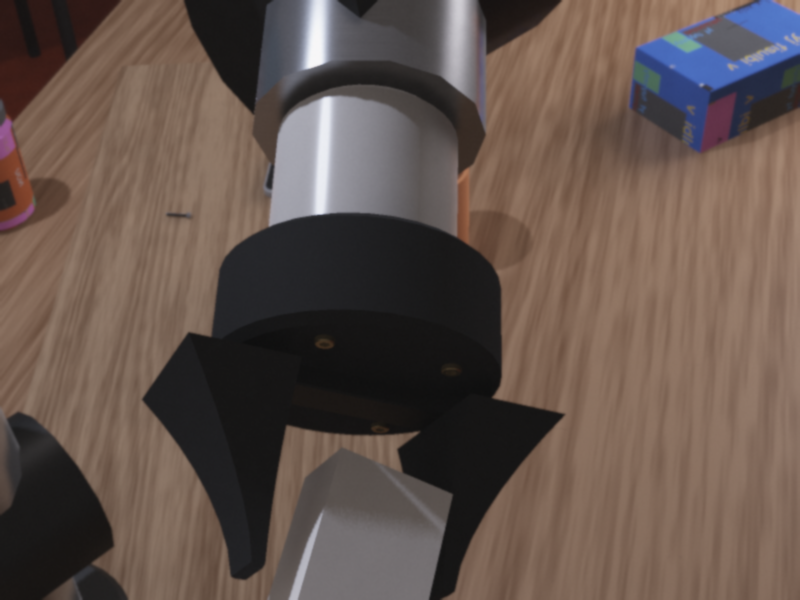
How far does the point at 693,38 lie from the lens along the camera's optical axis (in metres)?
1.072

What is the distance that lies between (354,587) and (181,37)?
41.51 inches

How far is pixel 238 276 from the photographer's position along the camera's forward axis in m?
0.291

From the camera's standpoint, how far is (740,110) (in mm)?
1045

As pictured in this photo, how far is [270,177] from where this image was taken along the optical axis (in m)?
1.027

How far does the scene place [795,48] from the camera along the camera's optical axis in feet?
3.455

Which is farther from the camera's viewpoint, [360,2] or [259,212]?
[259,212]

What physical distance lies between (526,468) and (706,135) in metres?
0.409

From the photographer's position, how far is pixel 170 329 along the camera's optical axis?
895mm

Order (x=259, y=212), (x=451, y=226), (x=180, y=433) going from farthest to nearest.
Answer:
(x=259, y=212)
(x=451, y=226)
(x=180, y=433)

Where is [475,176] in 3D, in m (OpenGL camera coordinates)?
(0.067, 0.109, -1.033)

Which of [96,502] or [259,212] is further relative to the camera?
[259,212]

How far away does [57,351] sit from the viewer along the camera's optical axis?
0.881 meters

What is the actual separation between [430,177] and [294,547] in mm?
103

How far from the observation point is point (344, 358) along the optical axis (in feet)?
0.949

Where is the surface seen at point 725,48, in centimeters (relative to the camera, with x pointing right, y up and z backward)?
(29.5, 22.8, -105.7)

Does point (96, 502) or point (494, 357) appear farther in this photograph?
point (96, 502)

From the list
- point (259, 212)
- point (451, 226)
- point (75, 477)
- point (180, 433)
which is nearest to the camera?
point (180, 433)

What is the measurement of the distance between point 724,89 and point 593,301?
25.2cm

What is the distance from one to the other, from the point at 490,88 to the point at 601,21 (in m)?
0.178

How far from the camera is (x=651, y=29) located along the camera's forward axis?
1.218 metres

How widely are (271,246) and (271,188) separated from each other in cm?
73.8

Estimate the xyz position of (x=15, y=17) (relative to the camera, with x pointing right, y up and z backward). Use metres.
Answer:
(-0.929, 0.683, -2.822)
